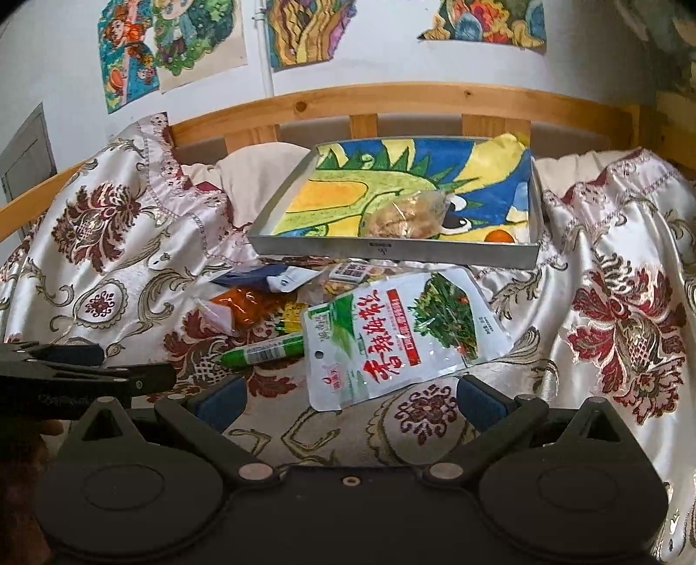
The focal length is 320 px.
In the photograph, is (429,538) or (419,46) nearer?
(429,538)

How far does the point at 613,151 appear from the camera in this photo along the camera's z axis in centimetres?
31.6

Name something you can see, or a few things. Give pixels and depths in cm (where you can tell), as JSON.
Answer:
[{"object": "clear bag", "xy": [407, 213]}, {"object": "green stick pack", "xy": [261, 352], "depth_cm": 26.4}, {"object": "tray", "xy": [392, 252], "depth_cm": 34.0}, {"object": "bedspread", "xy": [609, 270], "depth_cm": 23.5}]

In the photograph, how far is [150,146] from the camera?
1.559ft

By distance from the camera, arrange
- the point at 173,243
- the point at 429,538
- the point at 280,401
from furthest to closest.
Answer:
the point at 173,243 > the point at 280,401 > the point at 429,538

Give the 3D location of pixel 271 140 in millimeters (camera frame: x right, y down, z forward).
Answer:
(-151, -297, 542)

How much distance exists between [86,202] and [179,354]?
34.8 cm

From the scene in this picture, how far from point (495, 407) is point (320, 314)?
19.8 cm

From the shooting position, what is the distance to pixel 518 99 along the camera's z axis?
39.3 cm

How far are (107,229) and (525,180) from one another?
1.938ft

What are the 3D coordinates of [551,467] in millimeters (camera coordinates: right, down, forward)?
(40, 34, 50)

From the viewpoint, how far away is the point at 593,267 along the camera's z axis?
211 mm

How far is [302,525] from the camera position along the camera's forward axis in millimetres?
42

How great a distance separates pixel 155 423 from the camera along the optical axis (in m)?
0.073

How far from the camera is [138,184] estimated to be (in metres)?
0.457

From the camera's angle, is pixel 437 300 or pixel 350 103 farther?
pixel 350 103

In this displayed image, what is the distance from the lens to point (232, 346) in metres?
0.286

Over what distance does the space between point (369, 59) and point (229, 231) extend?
398mm
